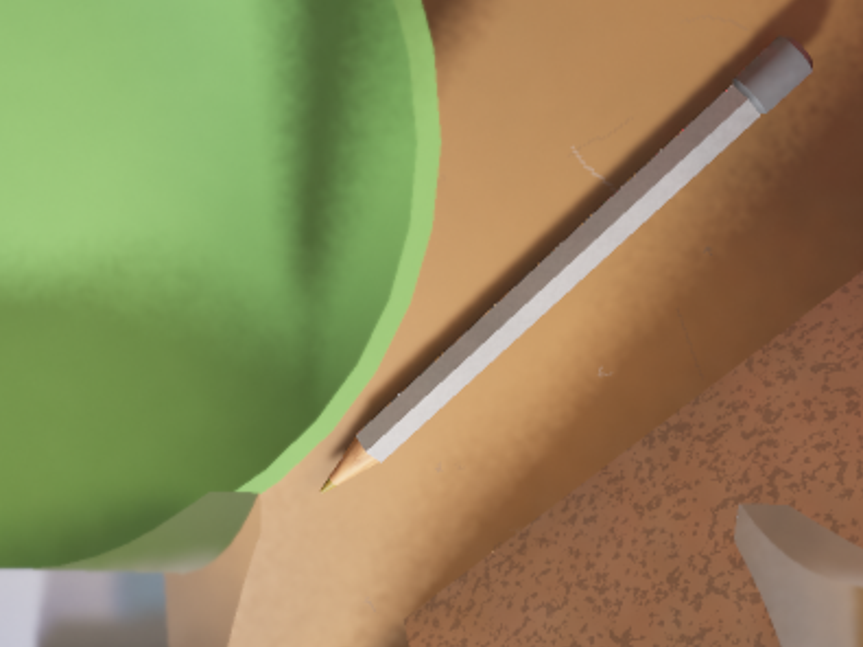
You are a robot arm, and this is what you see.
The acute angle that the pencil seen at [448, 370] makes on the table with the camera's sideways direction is 44°.
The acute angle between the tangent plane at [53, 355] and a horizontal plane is 25°.
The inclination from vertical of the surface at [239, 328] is 45°.
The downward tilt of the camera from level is 57°.
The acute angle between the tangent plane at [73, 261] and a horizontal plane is 0°.
